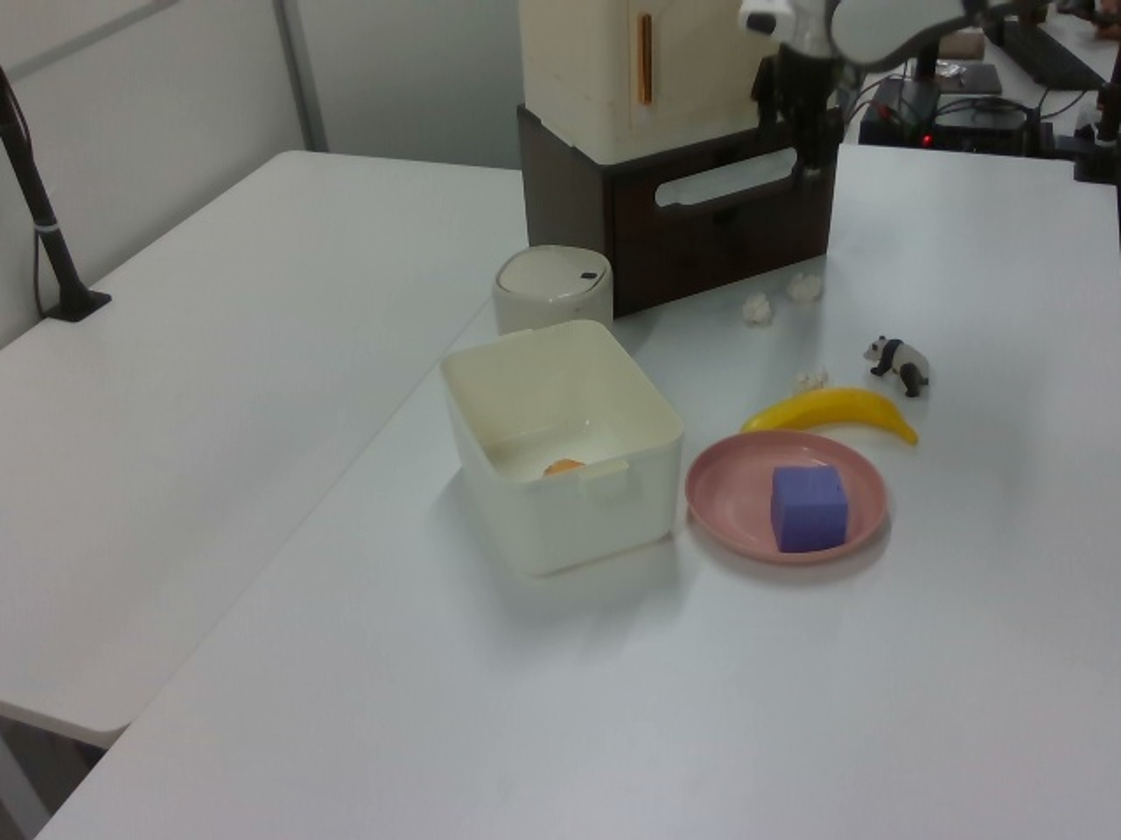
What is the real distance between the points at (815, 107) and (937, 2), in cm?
25.5
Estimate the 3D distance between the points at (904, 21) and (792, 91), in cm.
22.5
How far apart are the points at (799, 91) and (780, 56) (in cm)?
4.4
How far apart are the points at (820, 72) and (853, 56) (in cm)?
15.1
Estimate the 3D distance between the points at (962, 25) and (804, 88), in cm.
24.4
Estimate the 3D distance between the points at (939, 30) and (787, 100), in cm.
28.4
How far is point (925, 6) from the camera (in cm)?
94.9
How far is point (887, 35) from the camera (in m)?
0.977
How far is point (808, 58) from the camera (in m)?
1.154
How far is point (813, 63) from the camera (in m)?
1.149
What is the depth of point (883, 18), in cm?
96.9
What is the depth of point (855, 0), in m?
0.977
